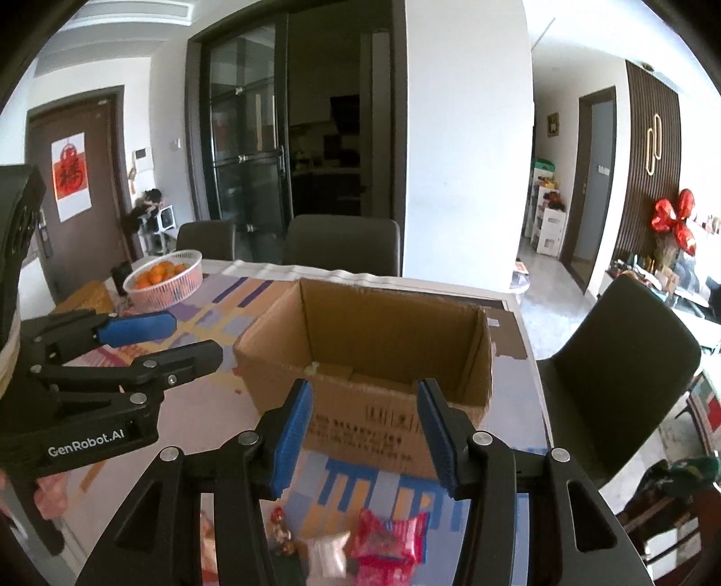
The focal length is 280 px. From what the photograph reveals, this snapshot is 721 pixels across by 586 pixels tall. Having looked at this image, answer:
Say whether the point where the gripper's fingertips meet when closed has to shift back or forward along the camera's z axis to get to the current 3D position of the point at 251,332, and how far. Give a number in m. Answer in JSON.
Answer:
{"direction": "forward", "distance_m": 0.134}

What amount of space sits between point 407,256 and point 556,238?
8.418 ft

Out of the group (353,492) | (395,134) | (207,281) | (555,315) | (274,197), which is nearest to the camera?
(353,492)

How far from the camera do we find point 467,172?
3.660ft

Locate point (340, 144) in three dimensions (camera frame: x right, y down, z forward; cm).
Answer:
(-28.4, -194.3, 284.5)

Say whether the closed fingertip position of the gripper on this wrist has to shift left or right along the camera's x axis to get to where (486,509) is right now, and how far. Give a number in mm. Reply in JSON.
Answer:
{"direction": "right", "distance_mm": 28}

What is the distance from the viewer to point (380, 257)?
0.786m

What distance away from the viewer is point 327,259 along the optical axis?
0.822 metres

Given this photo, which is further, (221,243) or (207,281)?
(221,243)

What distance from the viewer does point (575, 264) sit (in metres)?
2.622

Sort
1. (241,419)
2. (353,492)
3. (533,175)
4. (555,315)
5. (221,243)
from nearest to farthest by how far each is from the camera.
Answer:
(353,492) < (241,419) < (221,243) < (555,315) < (533,175)

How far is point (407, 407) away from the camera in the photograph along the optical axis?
7.71 inches

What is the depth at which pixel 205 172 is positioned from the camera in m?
1.608

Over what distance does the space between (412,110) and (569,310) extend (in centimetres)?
196.5

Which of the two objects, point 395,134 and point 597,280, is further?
point 597,280

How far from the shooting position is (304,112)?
2.582 meters

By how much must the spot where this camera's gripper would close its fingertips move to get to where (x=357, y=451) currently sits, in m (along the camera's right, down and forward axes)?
(-0.009, 0.112, 0.137)

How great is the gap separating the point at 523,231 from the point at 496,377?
153.66 inches

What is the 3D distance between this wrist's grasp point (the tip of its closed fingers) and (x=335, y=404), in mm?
106

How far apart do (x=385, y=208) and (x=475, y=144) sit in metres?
0.627

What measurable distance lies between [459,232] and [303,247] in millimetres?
821

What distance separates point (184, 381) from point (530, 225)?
4.090 m

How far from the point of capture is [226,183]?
1.661 metres

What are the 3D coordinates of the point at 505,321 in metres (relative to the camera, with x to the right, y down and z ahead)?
(0.291, 0.023, 0.523)

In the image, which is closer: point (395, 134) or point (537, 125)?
point (395, 134)

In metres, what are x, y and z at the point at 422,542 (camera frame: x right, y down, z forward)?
(0.052, 0.212, 0.185)

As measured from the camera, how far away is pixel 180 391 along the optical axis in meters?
0.365
